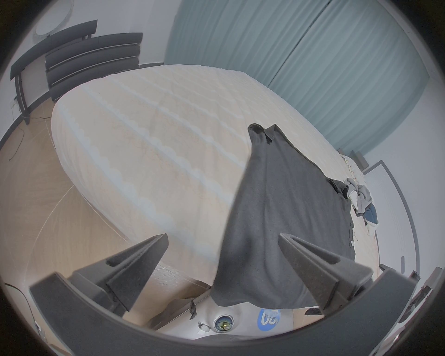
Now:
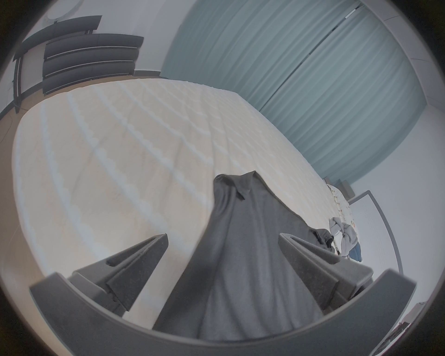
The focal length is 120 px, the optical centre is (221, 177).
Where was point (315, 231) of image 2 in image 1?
[331, 181]
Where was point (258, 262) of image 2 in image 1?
[290, 185]
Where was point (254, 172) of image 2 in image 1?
[275, 125]
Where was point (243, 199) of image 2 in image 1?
[271, 141]
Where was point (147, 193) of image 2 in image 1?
[205, 132]
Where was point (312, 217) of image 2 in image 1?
[327, 172]
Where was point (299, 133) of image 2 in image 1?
[309, 106]
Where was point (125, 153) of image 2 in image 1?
[182, 110]
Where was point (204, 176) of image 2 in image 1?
[240, 126]
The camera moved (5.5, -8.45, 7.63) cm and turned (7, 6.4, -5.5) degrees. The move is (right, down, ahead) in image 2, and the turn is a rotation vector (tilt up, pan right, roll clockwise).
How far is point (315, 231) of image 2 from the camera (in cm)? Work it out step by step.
Match in image 1: (331, 181)
Lens distortion: too large to triangulate
Estimated depth ≈ 33.2 cm
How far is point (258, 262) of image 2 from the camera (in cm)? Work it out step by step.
Match in image 1: (290, 185)
Lens distortion: too large to triangulate
Estimated depth ≈ 17.5 cm
